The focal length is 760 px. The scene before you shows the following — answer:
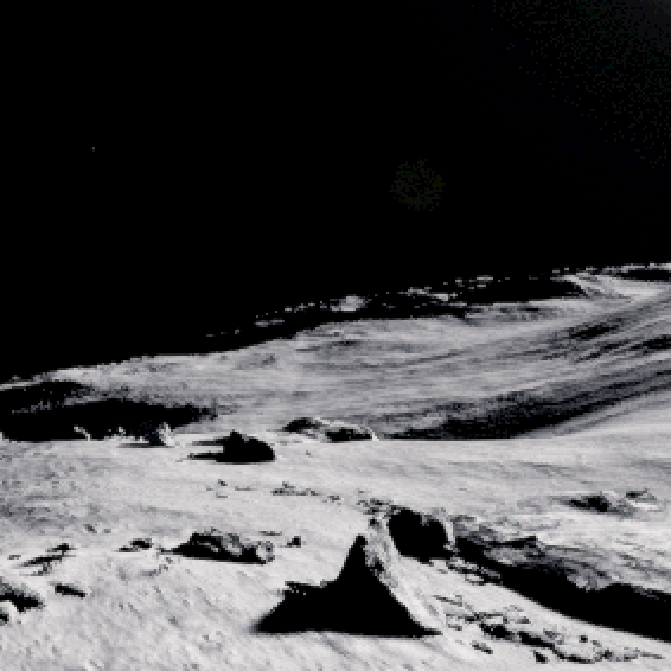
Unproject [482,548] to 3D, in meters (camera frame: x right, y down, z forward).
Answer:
(6.91, 10.36, 37.10)

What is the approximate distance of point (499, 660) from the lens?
21961 mm

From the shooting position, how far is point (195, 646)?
19318 millimetres

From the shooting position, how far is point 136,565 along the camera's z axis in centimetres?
2493

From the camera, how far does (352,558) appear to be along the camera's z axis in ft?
77.7

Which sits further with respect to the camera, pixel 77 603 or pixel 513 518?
pixel 513 518

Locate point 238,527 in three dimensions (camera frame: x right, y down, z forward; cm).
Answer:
(-488, 961, 3747)

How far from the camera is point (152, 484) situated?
5120 cm

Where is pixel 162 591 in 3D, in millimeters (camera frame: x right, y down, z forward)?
(-5201, 7715, 22625)

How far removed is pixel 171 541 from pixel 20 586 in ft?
39.4

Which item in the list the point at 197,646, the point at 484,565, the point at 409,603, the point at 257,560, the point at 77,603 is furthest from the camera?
the point at 484,565

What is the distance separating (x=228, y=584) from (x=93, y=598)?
4380mm

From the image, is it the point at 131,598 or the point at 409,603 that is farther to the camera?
the point at 409,603

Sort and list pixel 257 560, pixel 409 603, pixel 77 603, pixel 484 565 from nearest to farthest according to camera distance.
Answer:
pixel 77 603 → pixel 409 603 → pixel 257 560 → pixel 484 565

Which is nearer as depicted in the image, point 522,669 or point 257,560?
point 522,669

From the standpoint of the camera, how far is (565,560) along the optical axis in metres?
33.5

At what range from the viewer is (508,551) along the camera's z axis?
36.2 metres

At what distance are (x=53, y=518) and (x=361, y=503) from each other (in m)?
19.2

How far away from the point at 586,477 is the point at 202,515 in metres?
34.7

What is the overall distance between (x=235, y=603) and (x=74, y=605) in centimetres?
457

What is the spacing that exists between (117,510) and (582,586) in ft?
79.6

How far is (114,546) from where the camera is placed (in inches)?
1253

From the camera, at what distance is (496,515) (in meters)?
47.7
